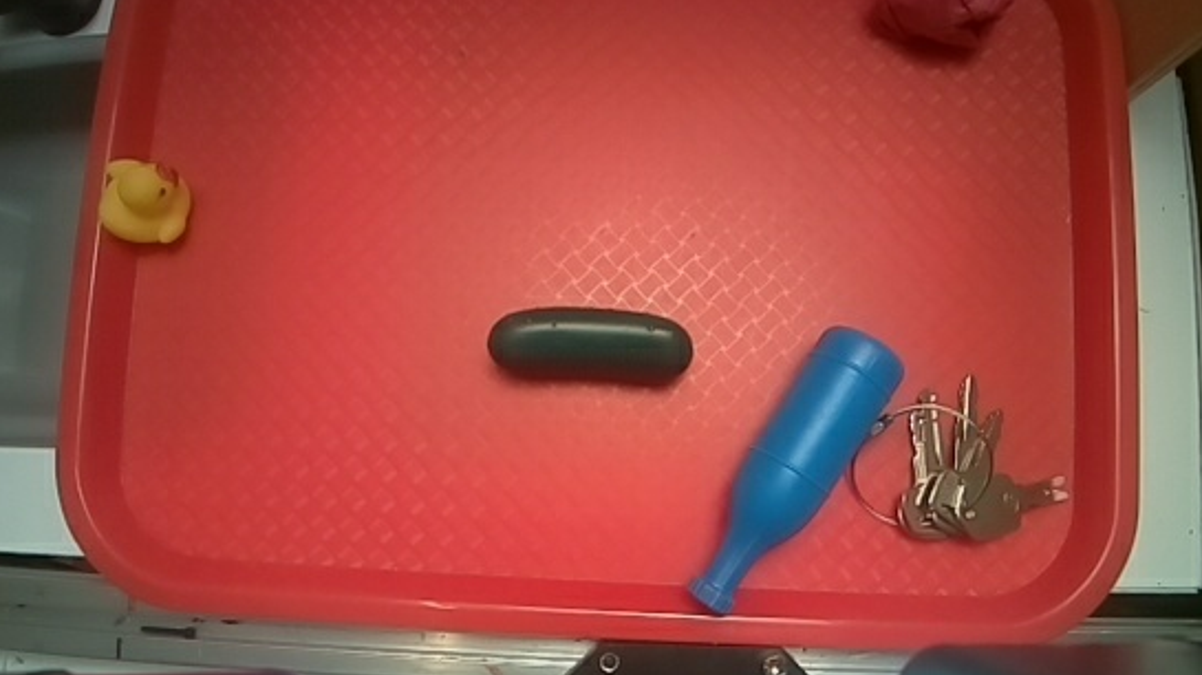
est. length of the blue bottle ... 110 mm.
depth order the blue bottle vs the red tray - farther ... The red tray.
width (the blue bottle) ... 31 mm.
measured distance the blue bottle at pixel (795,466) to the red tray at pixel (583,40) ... 192 mm.
